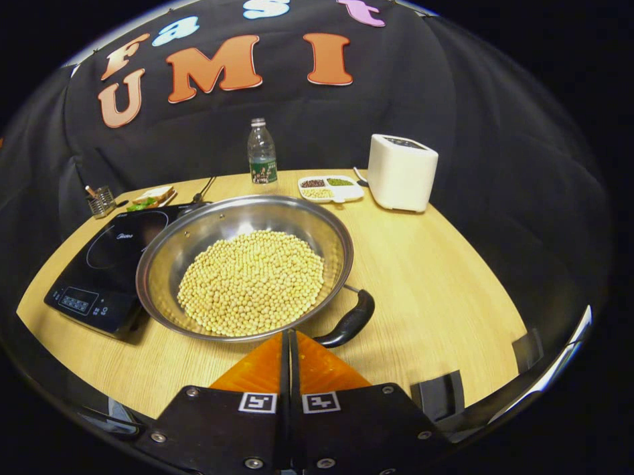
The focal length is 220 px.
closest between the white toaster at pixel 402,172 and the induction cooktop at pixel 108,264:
induction cooktop
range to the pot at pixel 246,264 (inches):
10.3
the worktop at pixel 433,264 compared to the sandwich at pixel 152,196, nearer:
worktop
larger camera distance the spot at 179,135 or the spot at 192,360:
spot at 179,135
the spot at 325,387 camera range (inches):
2.9
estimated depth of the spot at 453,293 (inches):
9.7
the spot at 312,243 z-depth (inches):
11.2
